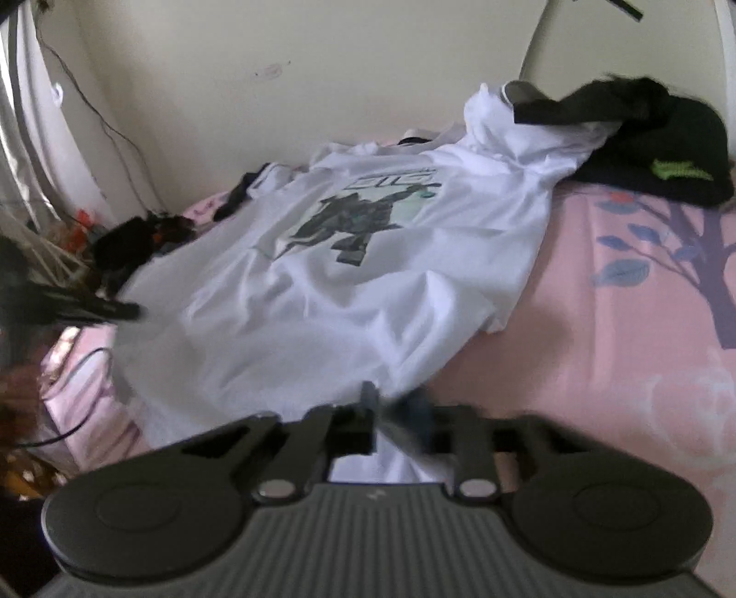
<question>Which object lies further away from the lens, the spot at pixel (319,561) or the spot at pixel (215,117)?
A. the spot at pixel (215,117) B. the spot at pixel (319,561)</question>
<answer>A.</answer>
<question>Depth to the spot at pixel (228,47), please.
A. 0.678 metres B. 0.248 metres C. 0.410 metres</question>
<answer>C.</answer>
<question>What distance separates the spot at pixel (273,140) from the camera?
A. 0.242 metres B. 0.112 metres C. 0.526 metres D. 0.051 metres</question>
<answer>C.</answer>
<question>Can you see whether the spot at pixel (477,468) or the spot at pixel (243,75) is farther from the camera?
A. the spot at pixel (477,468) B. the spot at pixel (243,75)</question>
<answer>B.</answer>
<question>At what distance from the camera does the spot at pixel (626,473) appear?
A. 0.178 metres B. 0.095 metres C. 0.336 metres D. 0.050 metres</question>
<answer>D.</answer>
